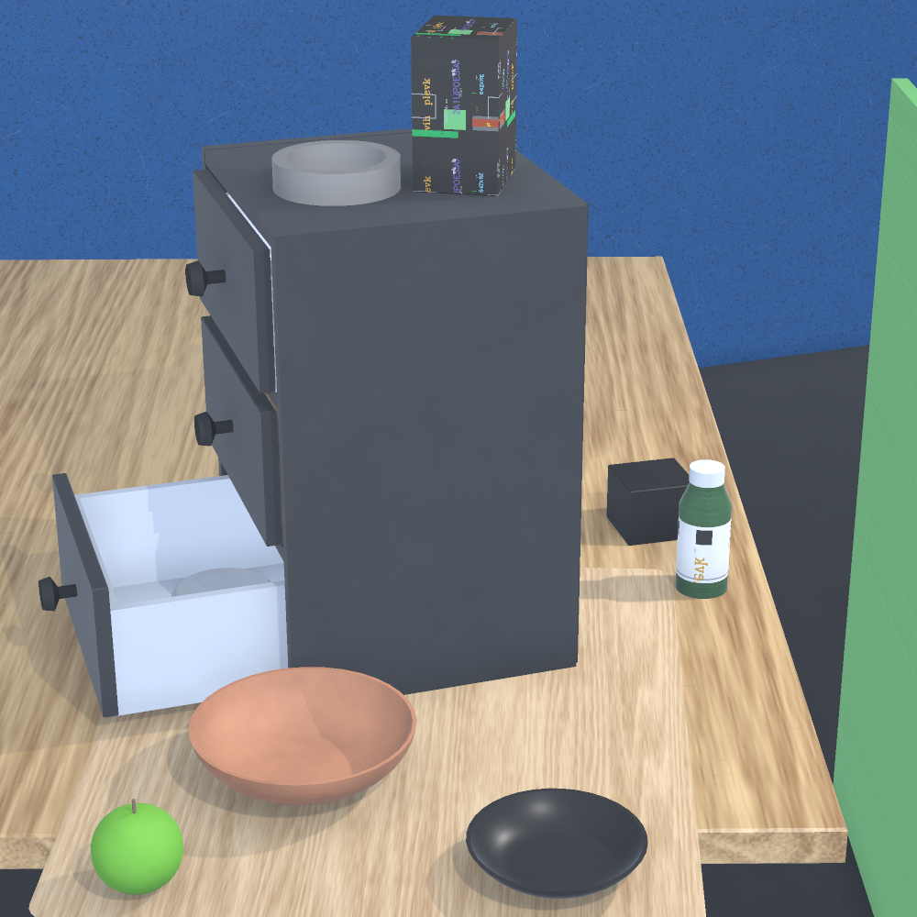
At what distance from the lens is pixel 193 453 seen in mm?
2055

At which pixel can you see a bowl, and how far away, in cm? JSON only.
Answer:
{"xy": [303, 734], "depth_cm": 155.2}

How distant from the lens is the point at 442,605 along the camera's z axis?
1.594 metres

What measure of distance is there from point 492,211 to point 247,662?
0.397 meters

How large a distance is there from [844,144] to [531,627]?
118.74 inches

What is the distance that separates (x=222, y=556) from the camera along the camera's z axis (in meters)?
1.775

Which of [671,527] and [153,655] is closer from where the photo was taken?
[153,655]

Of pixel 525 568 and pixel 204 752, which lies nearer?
pixel 204 752

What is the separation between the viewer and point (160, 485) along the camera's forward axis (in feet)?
5.695

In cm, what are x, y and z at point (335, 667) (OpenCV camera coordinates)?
(-9.5, 16.1, 158.6)

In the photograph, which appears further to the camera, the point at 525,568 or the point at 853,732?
the point at 853,732

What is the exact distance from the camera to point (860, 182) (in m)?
4.478

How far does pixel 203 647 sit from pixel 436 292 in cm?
32.9

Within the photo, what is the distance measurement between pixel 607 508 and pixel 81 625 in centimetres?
52.7

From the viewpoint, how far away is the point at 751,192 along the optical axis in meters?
4.395

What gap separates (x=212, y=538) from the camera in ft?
5.792

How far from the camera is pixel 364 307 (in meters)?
1.477

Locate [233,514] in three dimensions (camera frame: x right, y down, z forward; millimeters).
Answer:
(-194, 49, 1763)
